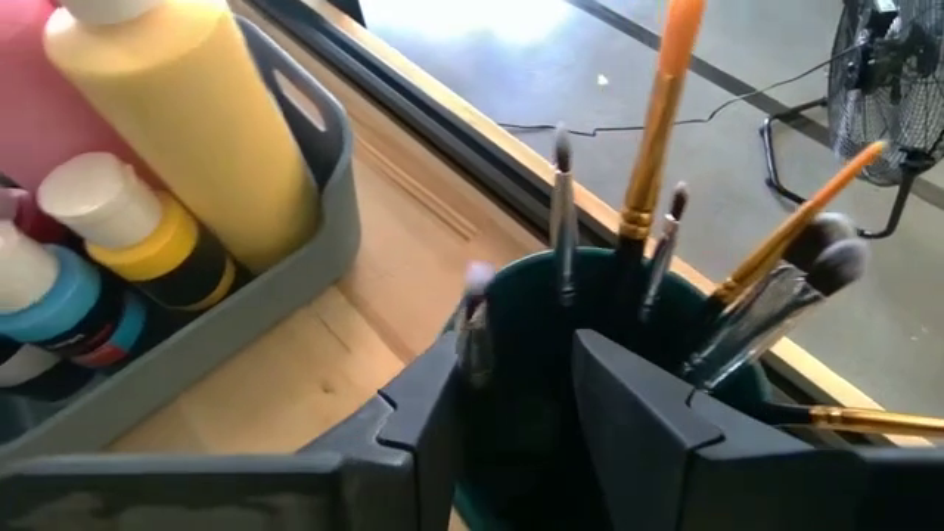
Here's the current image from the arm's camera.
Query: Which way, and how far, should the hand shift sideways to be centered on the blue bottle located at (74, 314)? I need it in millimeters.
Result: Should be 155 millimeters to the left.
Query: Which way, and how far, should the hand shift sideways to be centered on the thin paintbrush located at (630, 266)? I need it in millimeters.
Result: Should be 27 millimeters to the right.
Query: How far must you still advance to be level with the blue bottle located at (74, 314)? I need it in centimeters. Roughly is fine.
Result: About 5 centimeters along the axis.
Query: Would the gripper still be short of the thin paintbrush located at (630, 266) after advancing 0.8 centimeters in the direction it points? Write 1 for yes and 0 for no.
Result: 1
